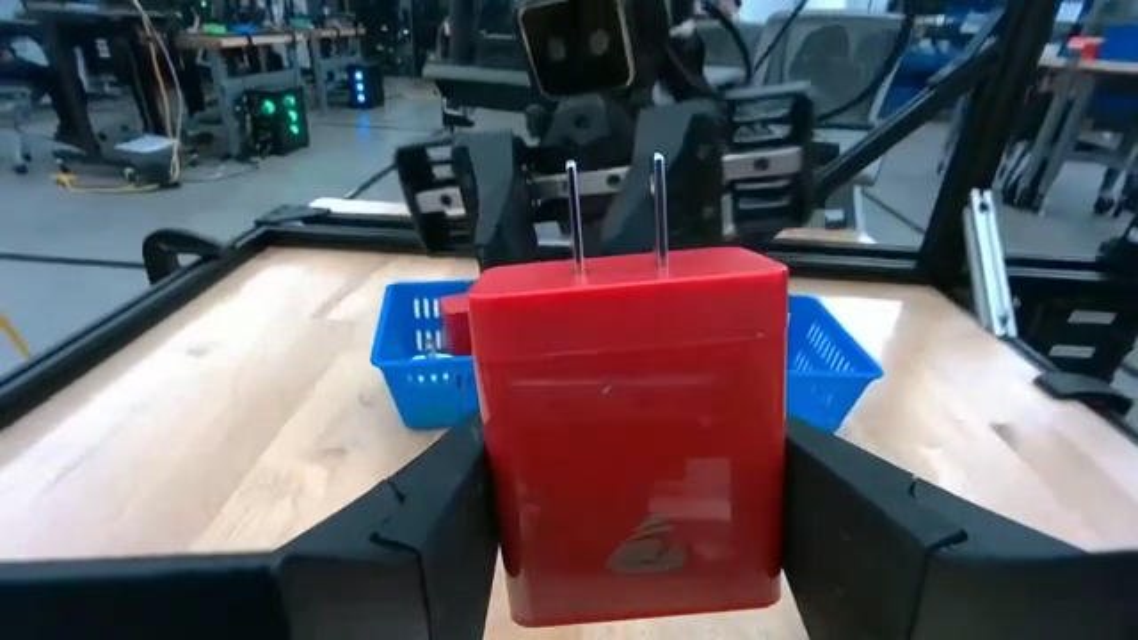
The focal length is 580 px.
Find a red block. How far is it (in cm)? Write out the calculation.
Pixel: (630, 352)
Edges: (488, 449), (782, 423)
Apparent size = √((782 - 488)² + (449 - 423)²) = 295 px
True size ≈ 4.4 cm
Distance = focal length · true size / apparent size = 580 · 4.4 / 295 = 8.7 cm
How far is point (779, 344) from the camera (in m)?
0.083
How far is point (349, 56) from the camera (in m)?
5.400
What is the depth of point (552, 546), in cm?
8.7
